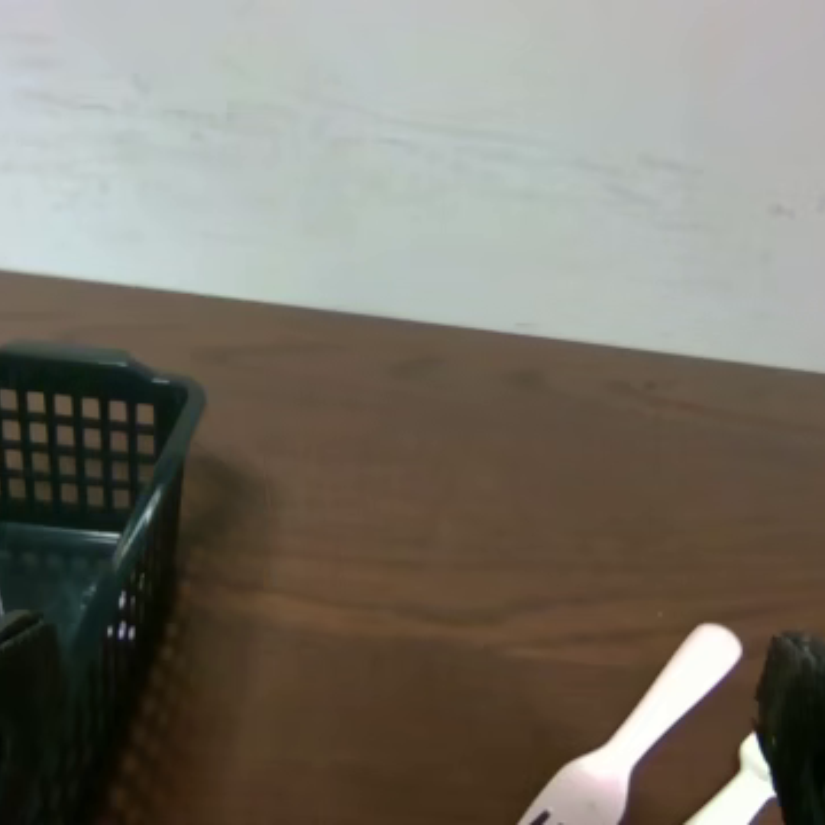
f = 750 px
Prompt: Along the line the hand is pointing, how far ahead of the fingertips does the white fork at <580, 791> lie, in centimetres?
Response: 11.7 cm.

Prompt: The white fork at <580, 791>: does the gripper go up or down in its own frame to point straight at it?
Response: Down.

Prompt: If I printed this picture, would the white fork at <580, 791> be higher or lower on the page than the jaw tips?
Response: Lower.

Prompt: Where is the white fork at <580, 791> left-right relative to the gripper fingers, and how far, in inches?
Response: 2.5 in right.

